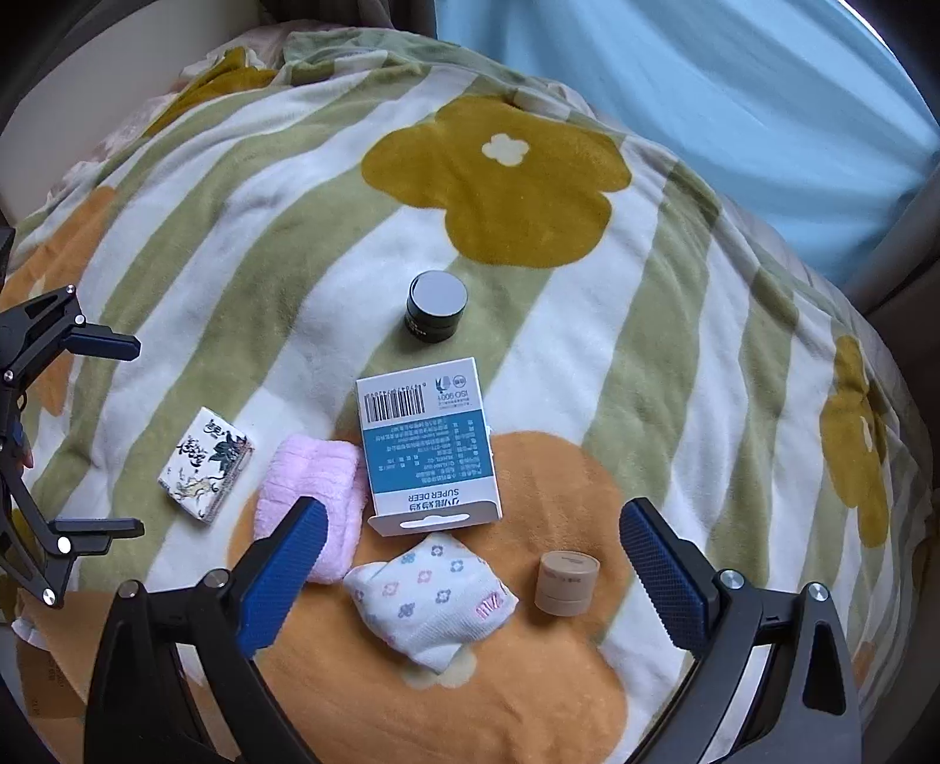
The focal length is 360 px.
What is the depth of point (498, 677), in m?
0.151
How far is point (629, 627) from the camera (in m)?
0.167
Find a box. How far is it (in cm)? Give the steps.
Pixel: (426, 436)
Edge pixels: (410, 369), (437, 529)
Apparent size = √((437 − 410)² + (529 − 369)²) = 162 px
Physical size ≈ 7.9 cm
Distance = focal length × physical size ÷ apparent size = 360 × 7.9 ÷ 162 = 17.6 cm
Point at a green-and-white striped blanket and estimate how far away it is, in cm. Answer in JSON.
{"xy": [634, 322], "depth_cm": 23.8}
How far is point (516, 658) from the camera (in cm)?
15.8
